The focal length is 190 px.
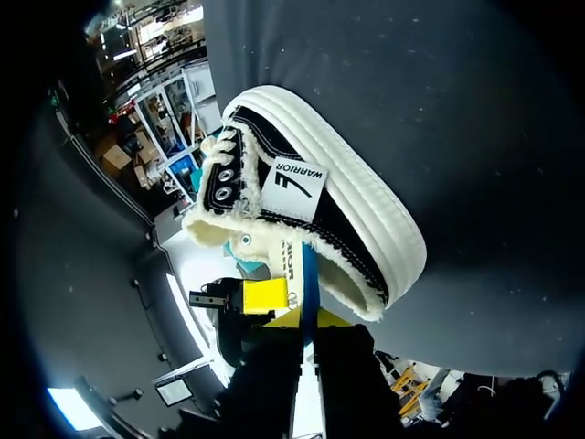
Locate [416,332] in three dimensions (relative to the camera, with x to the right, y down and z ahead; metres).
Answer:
(0.112, 0.100, 0.151)

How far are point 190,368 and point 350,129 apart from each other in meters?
2.024

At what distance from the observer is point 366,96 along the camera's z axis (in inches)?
3.12

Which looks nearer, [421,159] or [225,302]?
[421,159]

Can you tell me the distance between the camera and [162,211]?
313.8cm

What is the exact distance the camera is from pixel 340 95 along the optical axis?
0.307 ft

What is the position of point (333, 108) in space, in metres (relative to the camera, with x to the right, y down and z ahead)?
(0.019, -0.081, 0.106)

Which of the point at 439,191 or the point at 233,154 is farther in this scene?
the point at 233,154

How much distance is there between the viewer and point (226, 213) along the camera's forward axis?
0.317 ft

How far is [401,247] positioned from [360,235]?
23mm

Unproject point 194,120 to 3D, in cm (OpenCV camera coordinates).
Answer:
(-85.7, -87.2, 112.0)

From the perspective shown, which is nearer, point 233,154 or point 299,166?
point 299,166

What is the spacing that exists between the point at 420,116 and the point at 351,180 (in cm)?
5.2

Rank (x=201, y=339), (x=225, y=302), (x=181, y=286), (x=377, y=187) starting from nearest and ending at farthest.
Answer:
1. (x=377, y=187)
2. (x=225, y=302)
3. (x=201, y=339)
4. (x=181, y=286)

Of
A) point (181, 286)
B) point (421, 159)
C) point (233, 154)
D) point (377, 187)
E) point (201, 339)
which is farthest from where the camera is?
point (181, 286)

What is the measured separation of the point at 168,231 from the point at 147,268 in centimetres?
85.2

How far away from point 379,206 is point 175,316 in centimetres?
375.0

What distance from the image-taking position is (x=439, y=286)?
102 mm

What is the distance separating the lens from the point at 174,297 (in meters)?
2.757

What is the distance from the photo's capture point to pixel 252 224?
0.096 metres

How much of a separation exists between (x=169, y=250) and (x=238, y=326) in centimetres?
393.4

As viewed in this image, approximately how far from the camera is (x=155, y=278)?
8.982 ft

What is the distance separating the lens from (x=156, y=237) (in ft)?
9.797
